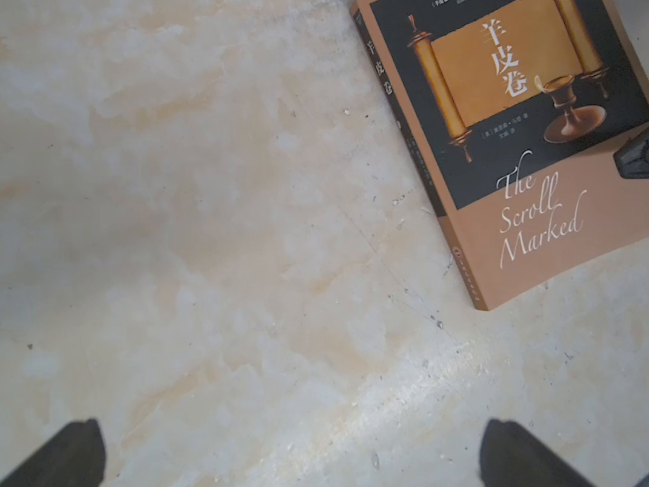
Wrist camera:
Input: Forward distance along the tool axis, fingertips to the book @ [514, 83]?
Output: Roughly 0.194 meters.
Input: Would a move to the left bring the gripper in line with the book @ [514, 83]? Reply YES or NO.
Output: NO.
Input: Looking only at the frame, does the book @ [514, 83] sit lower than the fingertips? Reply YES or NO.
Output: NO.
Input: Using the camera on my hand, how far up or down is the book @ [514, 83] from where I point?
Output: 0.026 meters up.
